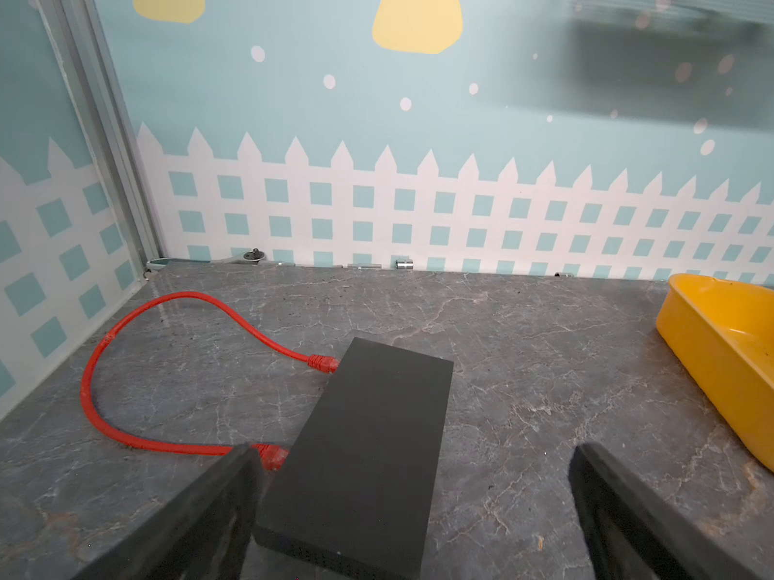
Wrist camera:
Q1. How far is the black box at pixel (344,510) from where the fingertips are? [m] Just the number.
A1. 0.132

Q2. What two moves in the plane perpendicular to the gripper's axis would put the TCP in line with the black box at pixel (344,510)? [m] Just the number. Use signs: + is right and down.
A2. -0.039, 0.114

